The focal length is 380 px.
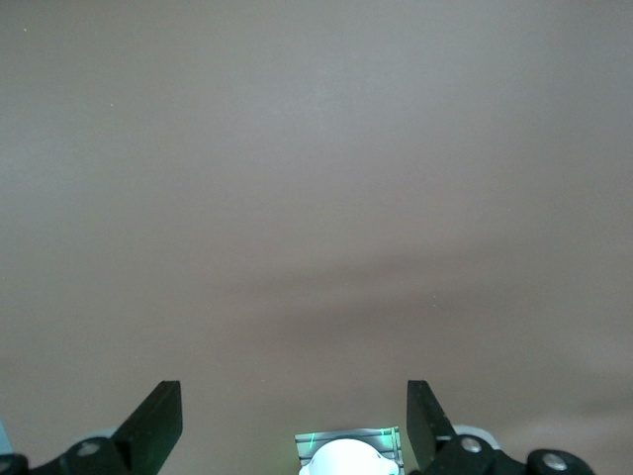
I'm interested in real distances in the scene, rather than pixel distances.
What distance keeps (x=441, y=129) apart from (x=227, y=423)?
647 millimetres

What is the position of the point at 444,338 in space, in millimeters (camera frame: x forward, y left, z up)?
(658, -215, -167)

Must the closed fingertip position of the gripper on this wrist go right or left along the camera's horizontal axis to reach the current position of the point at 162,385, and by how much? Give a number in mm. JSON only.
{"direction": "left", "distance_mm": 51}

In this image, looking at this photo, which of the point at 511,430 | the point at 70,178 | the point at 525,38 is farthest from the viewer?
the point at 511,430

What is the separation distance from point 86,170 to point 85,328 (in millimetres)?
290

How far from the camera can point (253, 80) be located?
0.59m

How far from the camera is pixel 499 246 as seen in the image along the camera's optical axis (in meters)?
0.62

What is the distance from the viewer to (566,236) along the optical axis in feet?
1.98

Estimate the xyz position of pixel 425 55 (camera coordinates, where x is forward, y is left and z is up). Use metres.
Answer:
(0.561, -0.157, 0.274)

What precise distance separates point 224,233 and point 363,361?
331 mm

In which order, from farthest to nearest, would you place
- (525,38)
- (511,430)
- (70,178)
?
(511,430)
(70,178)
(525,38)

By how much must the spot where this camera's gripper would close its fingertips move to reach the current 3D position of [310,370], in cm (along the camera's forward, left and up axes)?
(52.6, 0.7, -17.0)

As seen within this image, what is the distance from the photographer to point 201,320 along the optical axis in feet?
2.24

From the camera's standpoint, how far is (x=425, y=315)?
65.0cm

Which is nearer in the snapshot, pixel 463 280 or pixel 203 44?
pixel 203 44

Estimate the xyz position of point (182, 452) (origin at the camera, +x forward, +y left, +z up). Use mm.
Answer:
(750, 271, -416)

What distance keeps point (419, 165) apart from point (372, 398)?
0.42 m

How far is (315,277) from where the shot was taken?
2.131 ft

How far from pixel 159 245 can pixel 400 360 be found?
46.3 cm

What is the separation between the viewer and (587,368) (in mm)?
651

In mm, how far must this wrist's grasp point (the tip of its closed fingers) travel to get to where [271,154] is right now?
493

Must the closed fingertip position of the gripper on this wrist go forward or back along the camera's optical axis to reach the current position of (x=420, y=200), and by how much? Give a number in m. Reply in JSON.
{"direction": "forward", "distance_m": 0.444}

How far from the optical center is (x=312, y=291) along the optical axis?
65.6 centimetres

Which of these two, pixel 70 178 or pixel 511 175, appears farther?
pixel 70 178

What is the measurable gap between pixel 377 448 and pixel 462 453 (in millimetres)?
703

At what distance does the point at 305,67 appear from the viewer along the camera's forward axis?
0.58m

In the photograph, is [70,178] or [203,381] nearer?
[70,178]
